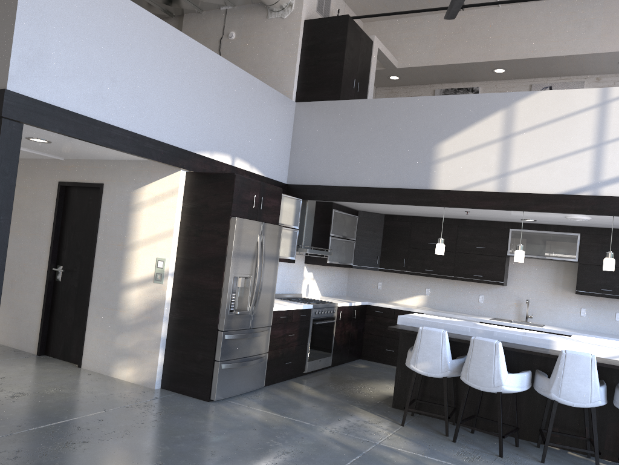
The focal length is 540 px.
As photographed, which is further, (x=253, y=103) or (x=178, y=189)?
(x=253, y=103)

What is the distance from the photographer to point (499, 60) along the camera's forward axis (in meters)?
7.79

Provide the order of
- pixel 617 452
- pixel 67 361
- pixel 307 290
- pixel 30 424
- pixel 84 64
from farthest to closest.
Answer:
pixel 307 290
pixel 67 361
pixel 617 452
pixel 84 64
pixel 30 424

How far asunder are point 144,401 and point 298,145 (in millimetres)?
3761

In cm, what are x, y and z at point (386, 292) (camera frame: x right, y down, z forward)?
(126, 84, 878)

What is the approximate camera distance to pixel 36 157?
6341 millimetres

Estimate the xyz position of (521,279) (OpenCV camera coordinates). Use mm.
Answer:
(3092, 563, 7822)

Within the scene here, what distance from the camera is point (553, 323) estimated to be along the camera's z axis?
298 inches

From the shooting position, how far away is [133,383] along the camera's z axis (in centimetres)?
543

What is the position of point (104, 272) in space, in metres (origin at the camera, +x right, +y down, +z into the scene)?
(-2.21, 0.34, 5.77)

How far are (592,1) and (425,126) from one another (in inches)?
129

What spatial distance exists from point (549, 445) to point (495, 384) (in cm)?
98

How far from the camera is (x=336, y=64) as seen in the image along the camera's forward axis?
6.96 m

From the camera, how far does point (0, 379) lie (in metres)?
5.04

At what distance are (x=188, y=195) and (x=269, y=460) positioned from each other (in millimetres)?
2719

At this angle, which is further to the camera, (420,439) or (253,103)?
(253,103)

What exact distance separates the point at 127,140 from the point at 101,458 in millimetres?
2597

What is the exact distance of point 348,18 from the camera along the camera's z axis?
693 centimetres

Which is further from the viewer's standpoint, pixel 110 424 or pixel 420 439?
pixel 420 439

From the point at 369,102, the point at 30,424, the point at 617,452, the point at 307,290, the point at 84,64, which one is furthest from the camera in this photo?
the point at 307,290

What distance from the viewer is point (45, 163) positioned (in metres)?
6.39

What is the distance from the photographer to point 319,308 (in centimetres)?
682

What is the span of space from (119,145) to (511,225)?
17.9 feet
